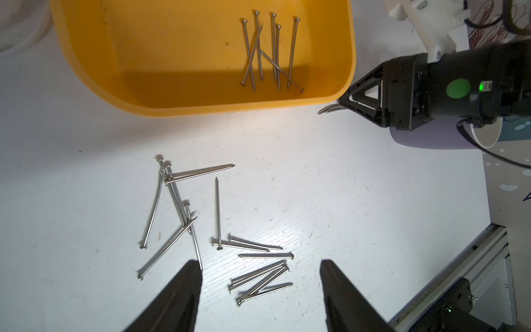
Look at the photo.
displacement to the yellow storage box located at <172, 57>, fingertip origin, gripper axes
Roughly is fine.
Left: 9 centimetres, then up: 9 centimetres, then forward: 15 centimetres
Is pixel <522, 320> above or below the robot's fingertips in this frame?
Below
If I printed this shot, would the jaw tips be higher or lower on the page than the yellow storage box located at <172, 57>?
Lower
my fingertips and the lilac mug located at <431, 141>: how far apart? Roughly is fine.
Roughly 31 centimetres
